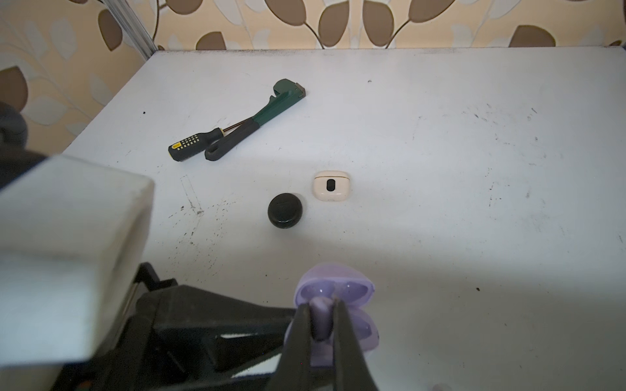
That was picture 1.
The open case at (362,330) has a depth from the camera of 11.3 cm.
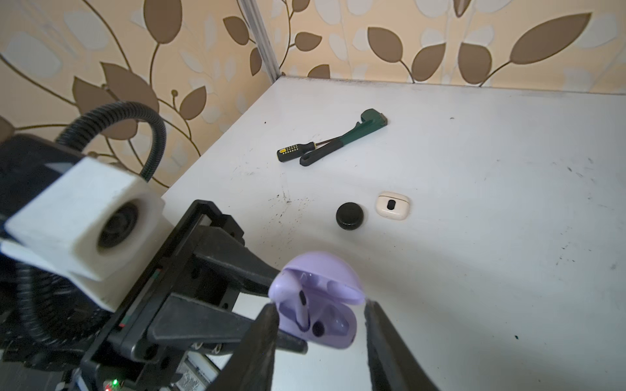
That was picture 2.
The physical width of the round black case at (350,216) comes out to 4.8 cm.
